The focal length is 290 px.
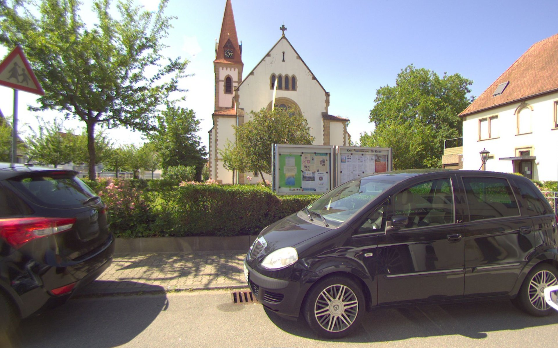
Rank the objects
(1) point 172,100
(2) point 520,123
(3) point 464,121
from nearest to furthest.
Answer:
(1) point 172,100 < (2) point 520,123 < (3) point 464,121

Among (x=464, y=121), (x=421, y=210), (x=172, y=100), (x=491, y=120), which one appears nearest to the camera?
(x=421, y=210)

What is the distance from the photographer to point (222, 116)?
35553 mm

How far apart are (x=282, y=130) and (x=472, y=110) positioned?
20.9 metres

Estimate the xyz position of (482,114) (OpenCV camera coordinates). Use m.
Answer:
(18.75, -5.53, 26.61)

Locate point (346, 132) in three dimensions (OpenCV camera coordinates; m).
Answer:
(8.99, -5.74, 39.07)

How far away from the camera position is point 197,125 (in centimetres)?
4365

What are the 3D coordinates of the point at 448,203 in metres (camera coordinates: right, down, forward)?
(1.84, 0.29, 3.14)

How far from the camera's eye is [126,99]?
6.52 m

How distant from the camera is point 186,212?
18.9ft

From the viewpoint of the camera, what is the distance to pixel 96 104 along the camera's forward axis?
5373 millimetres

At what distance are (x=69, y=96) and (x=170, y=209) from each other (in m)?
2.97

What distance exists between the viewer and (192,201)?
5.80 metres

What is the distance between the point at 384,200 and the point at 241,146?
1335cm

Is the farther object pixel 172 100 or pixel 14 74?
pixel 172 100

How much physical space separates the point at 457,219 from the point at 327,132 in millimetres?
34853

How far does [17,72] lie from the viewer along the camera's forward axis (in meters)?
4.87

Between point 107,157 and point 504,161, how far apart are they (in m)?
36.1

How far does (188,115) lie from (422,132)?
1340 inches

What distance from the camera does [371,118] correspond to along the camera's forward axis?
4950 centimetres

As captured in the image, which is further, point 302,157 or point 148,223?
point 302,157

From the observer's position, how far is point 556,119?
20815 millimetres

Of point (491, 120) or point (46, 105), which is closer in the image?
point (46, 105)
